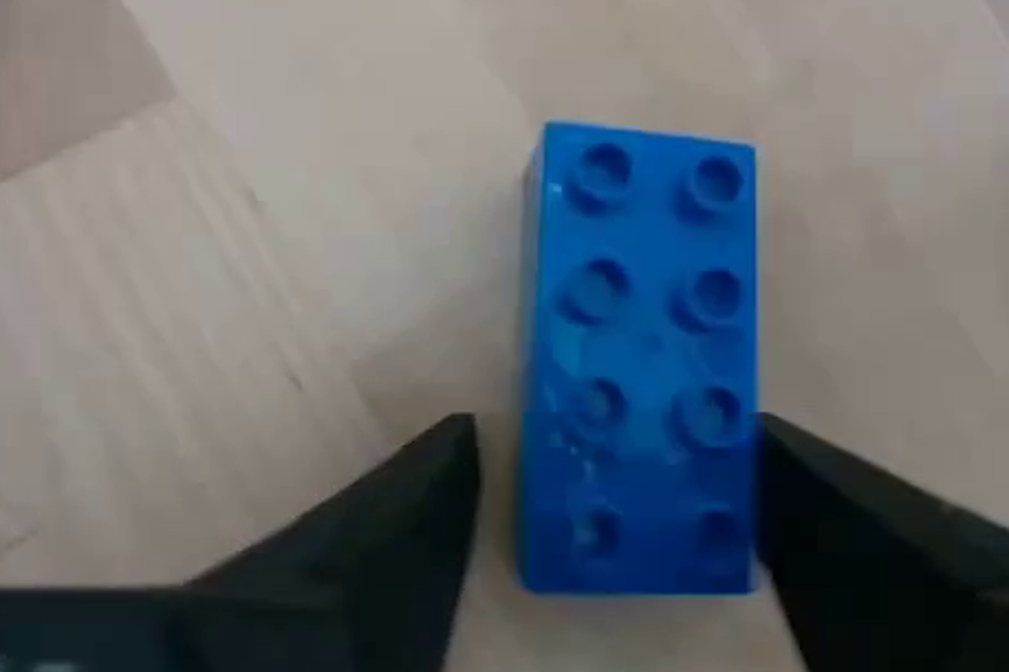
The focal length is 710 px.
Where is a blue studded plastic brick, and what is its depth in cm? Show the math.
Pixel: (635, 516)
Edge pixels: (634, 591), (644, 133)
Span in pixels = sqrt((644 - 634)**2 + (591 - 133)**2) = 458 px
True span ~ 5.9 cm
Distance from the camera = focal length * true span / span in pixels = 710 * 5.9 / 458 = 9.1 cm
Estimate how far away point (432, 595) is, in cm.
8.0
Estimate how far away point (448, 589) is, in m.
0.086
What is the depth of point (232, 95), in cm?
10.5
